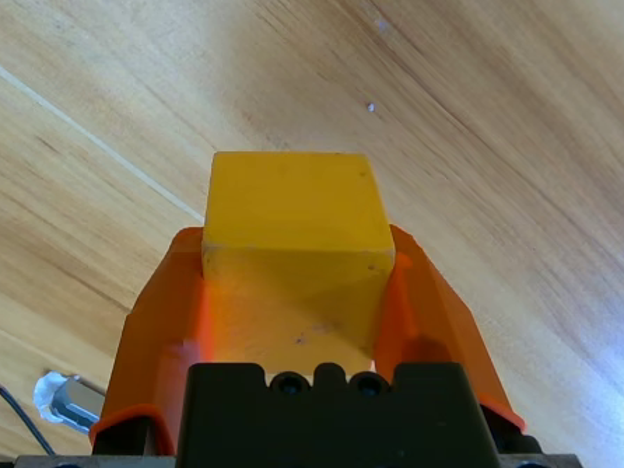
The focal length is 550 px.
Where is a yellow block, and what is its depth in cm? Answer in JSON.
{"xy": [297, 244], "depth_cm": 12.0}
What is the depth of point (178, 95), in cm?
19.7
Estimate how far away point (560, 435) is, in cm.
30.1
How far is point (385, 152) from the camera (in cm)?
21.0
